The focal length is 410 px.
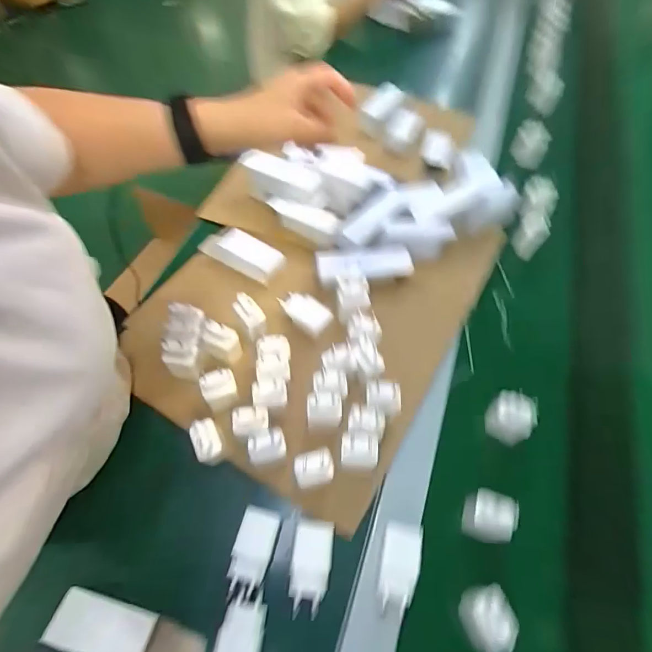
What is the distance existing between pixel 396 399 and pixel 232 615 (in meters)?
0.27

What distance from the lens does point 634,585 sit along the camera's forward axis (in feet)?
1.97

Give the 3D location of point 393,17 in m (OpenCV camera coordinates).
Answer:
(0.169, -0.778, 1.026)

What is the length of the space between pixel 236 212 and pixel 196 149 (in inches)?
11.37

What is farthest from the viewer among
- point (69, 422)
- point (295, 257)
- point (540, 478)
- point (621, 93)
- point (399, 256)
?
point (621, 93)

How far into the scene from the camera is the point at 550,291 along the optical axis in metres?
0.70

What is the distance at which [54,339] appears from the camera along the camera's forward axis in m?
0.22

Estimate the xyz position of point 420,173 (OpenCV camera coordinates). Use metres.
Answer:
(0.168, -0.273, 0.727)

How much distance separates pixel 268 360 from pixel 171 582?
0.796 ft

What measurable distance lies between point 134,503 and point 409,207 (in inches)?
21.49

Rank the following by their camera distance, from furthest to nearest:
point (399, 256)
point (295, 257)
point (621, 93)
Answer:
point (621, 93), point (295, 257), point (399, 256)

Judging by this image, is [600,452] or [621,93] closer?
[600,452]

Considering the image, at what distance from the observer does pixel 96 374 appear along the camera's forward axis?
0.840ft

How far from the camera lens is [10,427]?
206mm

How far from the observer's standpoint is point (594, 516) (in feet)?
2.18

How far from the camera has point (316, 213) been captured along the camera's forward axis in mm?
618

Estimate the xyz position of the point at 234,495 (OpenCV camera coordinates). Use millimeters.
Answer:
(-104, 192, 461)

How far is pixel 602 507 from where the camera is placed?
66.4 cm

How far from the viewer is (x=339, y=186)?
637 millimetres

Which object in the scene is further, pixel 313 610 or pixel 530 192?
pixel 530 192

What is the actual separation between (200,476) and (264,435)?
10.0 cm

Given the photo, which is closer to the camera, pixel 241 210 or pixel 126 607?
pixel 126 607

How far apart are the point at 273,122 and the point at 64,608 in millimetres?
477
